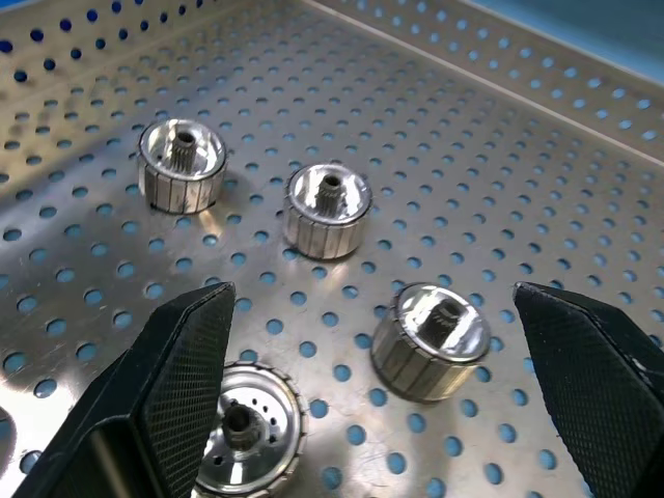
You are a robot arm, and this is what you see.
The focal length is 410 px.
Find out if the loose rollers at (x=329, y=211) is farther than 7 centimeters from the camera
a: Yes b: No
a
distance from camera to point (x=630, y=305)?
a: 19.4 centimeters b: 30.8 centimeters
a
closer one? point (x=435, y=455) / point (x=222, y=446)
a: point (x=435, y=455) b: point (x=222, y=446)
b
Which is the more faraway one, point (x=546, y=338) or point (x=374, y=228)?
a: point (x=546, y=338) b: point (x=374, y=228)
b
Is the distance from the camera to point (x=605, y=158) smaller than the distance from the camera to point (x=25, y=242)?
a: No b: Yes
a
